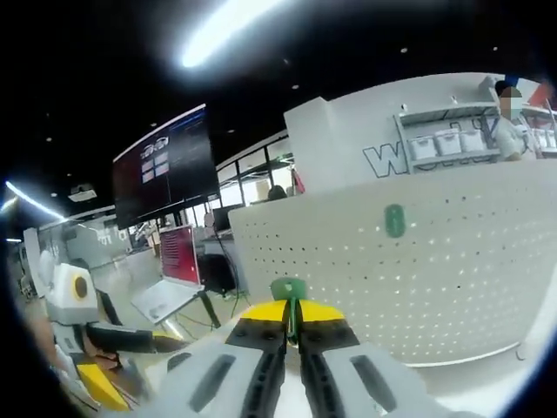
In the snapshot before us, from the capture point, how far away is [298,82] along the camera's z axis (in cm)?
211.0

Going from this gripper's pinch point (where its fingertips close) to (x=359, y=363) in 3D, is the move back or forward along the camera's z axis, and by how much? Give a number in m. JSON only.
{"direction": "back", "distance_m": 0.083}

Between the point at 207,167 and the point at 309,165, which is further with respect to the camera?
the point at 309,165

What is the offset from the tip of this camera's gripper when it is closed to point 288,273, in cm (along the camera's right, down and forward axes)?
(-1.4, 6.0, 21.5)

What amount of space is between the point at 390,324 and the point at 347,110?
2930 millimetres

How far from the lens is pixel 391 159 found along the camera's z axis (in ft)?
7.369

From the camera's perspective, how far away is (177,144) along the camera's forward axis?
54.0 cm

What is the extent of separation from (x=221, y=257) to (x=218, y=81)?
2426 millimetres

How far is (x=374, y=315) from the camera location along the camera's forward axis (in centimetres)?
25.4

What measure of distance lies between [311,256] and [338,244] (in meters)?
0.058

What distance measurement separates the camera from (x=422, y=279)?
202mm

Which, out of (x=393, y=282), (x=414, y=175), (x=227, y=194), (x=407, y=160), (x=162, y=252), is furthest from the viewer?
(x=227, y=194)

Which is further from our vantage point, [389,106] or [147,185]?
[389,106]

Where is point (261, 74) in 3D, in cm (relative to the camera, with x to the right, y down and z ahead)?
(-36.0, -177.6, 182.9)

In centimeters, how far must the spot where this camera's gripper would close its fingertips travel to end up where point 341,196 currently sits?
16.2

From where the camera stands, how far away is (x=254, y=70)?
1720 mm

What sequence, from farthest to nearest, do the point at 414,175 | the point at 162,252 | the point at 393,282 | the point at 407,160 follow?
the point at 407,160 → the point at 162,252 → the point at 393,282 → the point at 414,175

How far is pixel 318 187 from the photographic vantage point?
9.148 ft

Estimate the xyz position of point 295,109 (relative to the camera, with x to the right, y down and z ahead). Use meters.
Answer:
(0.095, -1.762, 2.743)

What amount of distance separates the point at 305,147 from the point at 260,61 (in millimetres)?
1525

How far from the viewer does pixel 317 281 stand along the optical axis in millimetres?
308

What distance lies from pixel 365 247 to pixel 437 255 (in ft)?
0.358

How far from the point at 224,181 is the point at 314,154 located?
3.428 m

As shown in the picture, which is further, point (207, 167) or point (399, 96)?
point (399, 96)

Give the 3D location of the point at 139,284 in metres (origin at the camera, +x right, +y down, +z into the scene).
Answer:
(-3.132, 1.466, 2.671)

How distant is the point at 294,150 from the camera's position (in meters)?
2.882

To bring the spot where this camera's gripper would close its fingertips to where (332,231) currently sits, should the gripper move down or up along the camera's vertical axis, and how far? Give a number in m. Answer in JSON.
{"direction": "up", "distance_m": 0.029}
